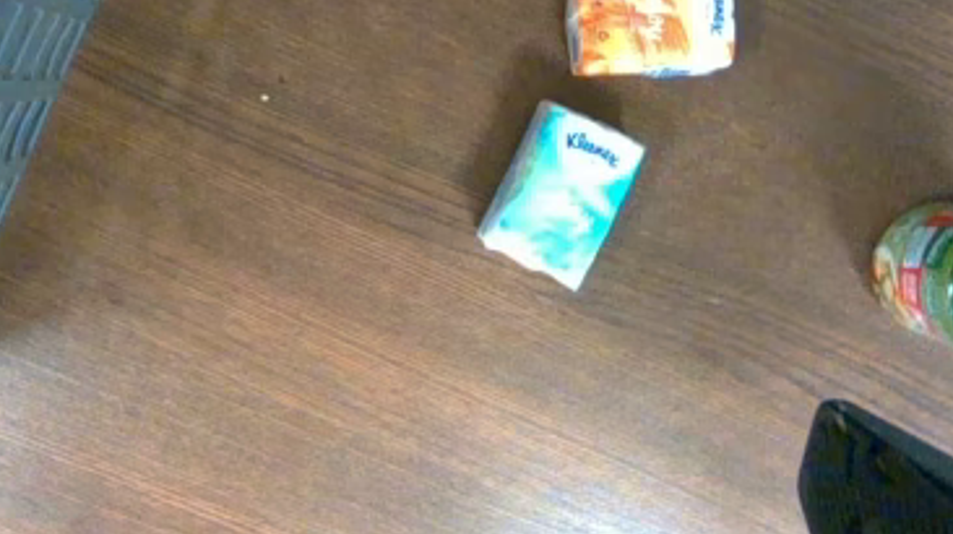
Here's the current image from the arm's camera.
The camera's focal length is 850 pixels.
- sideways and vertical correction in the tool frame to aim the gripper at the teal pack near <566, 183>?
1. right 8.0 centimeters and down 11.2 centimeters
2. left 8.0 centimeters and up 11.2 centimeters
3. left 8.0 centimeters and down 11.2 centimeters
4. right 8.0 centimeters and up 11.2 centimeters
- 1
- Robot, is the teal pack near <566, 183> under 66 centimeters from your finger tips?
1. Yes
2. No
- 1
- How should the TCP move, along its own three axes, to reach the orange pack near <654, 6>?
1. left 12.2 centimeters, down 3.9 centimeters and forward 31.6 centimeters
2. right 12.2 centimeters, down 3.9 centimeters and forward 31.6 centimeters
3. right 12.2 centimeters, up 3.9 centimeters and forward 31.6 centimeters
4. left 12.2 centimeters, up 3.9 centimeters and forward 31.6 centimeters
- 2
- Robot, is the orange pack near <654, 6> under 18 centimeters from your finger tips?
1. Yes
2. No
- 2
